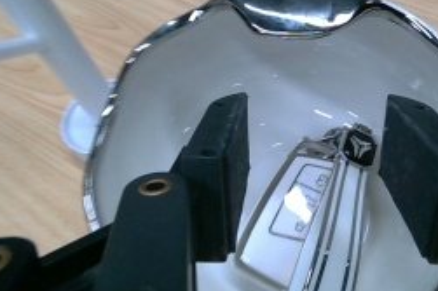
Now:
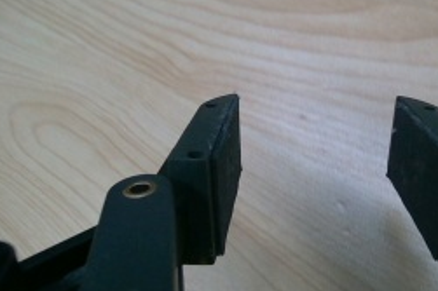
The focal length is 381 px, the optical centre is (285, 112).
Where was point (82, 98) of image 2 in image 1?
out of view
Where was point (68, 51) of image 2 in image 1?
out of view
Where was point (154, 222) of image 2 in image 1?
on the gripper
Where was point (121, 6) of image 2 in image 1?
out of view
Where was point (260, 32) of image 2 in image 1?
out of view
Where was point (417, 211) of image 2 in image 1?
on the gripper
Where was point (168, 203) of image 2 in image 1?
on the gripper
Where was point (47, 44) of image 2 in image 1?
out of view
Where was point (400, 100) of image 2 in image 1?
on the gripper
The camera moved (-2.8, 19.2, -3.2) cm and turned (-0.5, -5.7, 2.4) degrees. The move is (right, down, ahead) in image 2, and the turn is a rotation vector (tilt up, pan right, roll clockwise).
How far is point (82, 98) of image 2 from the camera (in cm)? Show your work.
Match in image 1: out of view, so can't triangulate
Depth ≈ 17.5 cm
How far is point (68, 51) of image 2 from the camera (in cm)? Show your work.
Match in image 1: out of view, so can't triangulate
Depth ≈ 19.7 cm
